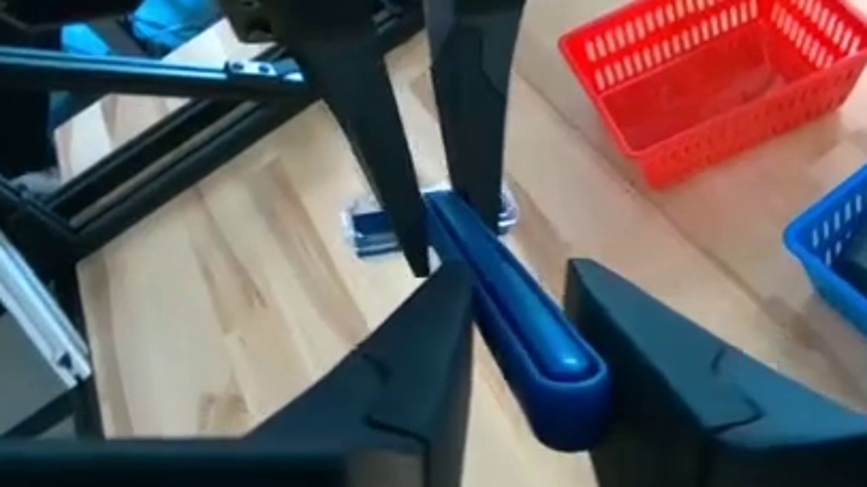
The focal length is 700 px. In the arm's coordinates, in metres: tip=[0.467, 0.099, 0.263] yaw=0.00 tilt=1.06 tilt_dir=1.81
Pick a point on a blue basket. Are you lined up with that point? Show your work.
Blue basket: at (833, 236)
Spot straight below the gripper: (534, 300)
Offset right in the picture: about 0.085 m
Offset up in the picture: about 0.133 m
Picture right, in the arm's axes = (cos(yaw), sin(yaw)) = (cos(0.00), sin(0.00)) = (1.000, 0.000)
Picture up, in the arm's axes = (-sin(yaw), cos(yaw)) = (0.000, 1.000)
Move = offset right * picture right + offset up * picture up = 0.085 * (1.000, 0.000) + 0.133 * (0.000, 1.000) = (0.085, 0.133) m
Target = tip + move = (0.467, 0.099) + (0.085, 0.133) = (0.552, 0.232) m
Distance to move = sqrt(0.085^2 + 0.133^2) = 0.158 m
Lined up (within 0.02 m)? 0.158 >= 0.02, so no
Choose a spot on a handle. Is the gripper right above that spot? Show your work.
Handle: at (534, 342)
Spot straight below the gripper: (534, 300)
Offset right in the picture: about 0.005 m
Offset up in the picture: about -0.015 m
Picture right, in the arm's axes = (cos(yaw), sin(yaw)) = (cos(0.00), sin(0.00)) = (1.000, 0.000)
Picture up, in the arm's axes = (-sin(yaw), cos(yaw)) = (0.000, 1.000)
Move = offset right * picture right + offset up * picture up = 0.005 * (1.000, 0.000) + (-0.015) * (0.000, 1.000) = (0.005, -0.015) m
Target = tip + move = (0.467, 0.099) + (0.005, -0.015) = (0.472, 0.084) m
Distance to move = sqrt(0.005^2 + (-0.015)^2) = 0.016 m
Lined up (within 0.02 m)? 0.016 < 0.02, so yes
